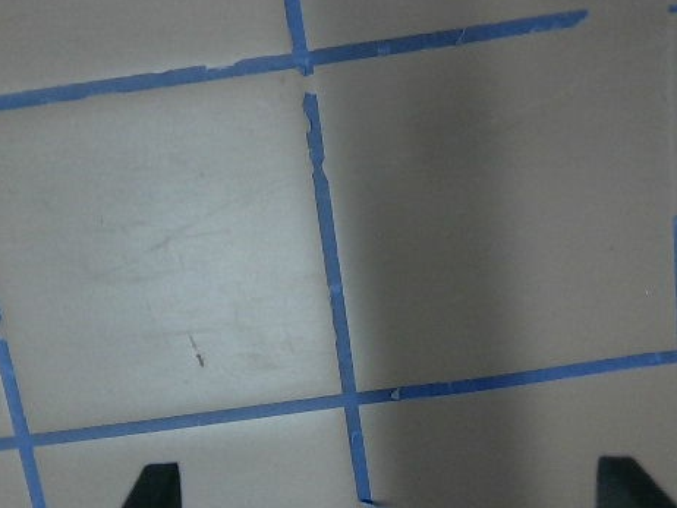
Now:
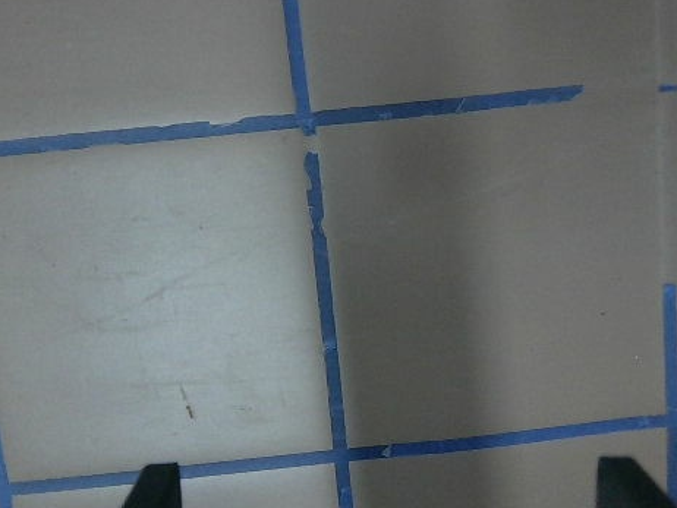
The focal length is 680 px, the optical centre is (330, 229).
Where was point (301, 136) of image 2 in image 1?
[298, 77]
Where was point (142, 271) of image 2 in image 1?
[147, 221]
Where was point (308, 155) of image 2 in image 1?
[306, 96]
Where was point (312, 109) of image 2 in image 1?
[309, 47]
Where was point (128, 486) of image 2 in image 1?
[144, 434]
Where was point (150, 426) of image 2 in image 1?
[162, 375]
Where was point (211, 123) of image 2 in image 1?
[208, 67]
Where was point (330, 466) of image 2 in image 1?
[340, 410]
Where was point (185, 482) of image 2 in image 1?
[197, 430]
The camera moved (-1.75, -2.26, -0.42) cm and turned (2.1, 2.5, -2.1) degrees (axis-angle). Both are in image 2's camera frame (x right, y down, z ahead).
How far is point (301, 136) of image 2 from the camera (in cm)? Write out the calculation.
Match in image 1: (298, 77)
Lens distortion: small
With the camera's turn undone = (298, 77) rotated by (-2.1, -2.5, 2.1) degrees = (274, 101)
Shift in y = 101 - 136 = -35 px
Pixels from centre = 101 - 229 = -128 px
Depth = (focal length * move down - pixels from centre * move ahead) / shift = (680 * (-2.26) - (-128) * (-0.42)) / (-35) = (-1536.8 - 53.76) / (-35) = -1590.56 / (-35) = 45.4 cm
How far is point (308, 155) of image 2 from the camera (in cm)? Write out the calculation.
Match in image 1: (306, 96)
Lens distortion: small
With the camera's turn undone = (306, 96) rotated by (-2.1, -2.5, 2.1) degrees = (281, 120)
Shift in y = 120 - 155 = -35 px
Pixels from centre = 120 - 229 = -109 px
Depth = (focal length * move down - pixels from centre * move ahead) / shift = (680 * (-2.26) - (-109) * (-0.42)) / (-35) = (-1536.8 - 45.78) / (-35) = -1582.58 / (-35) = 45.2 cm
